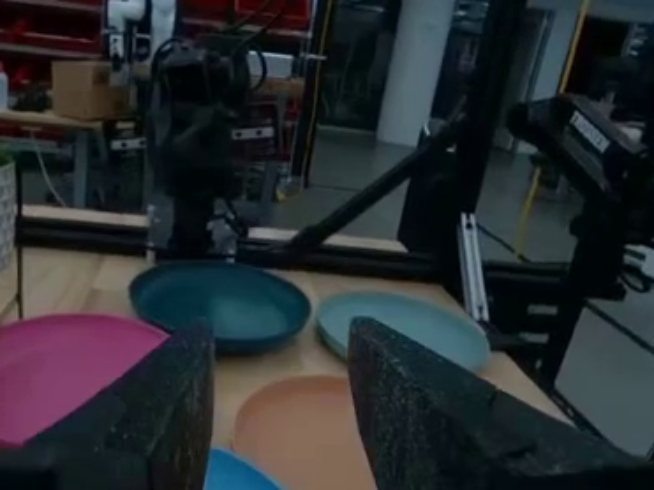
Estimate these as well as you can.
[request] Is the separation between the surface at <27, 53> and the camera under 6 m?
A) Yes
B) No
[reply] A
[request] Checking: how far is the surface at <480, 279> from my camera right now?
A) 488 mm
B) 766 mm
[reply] B
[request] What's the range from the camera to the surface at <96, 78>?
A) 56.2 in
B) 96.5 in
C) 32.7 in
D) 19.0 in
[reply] B
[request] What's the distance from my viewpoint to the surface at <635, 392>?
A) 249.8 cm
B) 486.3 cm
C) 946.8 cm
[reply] A
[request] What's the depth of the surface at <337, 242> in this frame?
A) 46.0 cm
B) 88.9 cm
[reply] B
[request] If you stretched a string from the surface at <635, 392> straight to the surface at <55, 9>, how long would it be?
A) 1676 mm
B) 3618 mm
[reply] B
